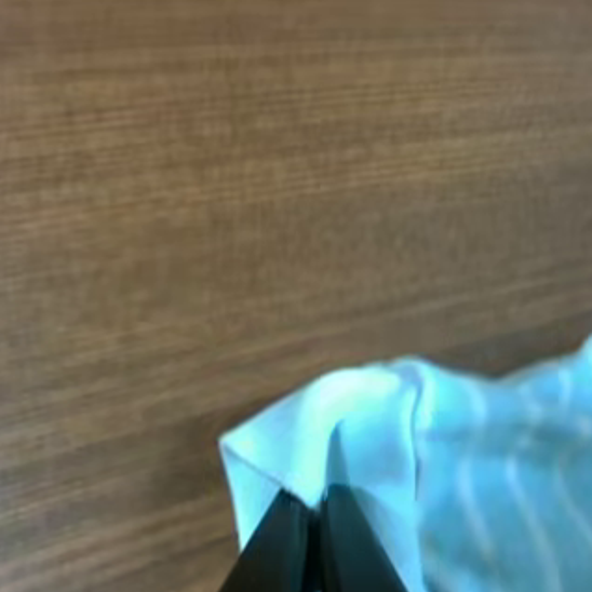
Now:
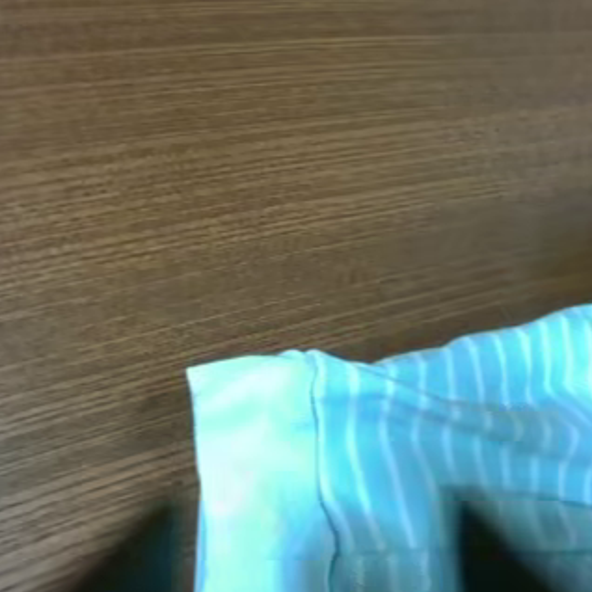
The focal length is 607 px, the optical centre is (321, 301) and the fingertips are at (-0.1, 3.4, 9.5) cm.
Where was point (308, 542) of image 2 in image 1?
out of view
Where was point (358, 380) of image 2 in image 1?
[480, 404]
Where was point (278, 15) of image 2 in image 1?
out of view
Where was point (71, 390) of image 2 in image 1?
[67, 404]
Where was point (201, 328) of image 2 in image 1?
[265, 314]
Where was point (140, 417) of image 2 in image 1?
[176, 449]
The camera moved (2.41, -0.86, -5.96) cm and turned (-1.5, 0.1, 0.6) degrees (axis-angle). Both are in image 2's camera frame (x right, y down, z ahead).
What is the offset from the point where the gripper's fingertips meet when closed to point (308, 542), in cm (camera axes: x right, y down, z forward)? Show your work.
Same point in image 1: out of view, so can't triangulate
Estimated depth ≈ 16.4 cm
Right of the camera = (x - centre x) * depth / focal length = (308 - 321) * 16.4 / 607 = -0.4 cm
Down from the camera = (y - centre y) * depth / focal length = (542 - 301) * 16.4 / 607 = 6.5 cm
From the fingertips = (right, down, depth) - fingertips = (-0.4, 6.5, 16.4) - (-0.1, 3.4, 9.5) = (-0.3, 3.1, 6.9) cm
Would closing now pinch that exact spot? no
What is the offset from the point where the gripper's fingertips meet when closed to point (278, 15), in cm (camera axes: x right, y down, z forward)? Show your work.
Same point in image 1: out of view, so can't triangulate
Estimated depth ≈ 23.4 cm
Right of the camera = (x - centre x) * depth / focal length = (278 - 321) * 23.4 / 607 = -1.7 cm
Down from the camera = (y - centre y) * depth / focal length = (15 - 301) * 23.4 / 607 = -11.0 cm
From the fingertips = (right, down, depth) - fingertips = (-1.7, -11.0, 23.4) - (-0.1, 3.4, 9.5) = (-1.6, -14.4, 13.9) cm
Would closing now pinch that exact spot? no
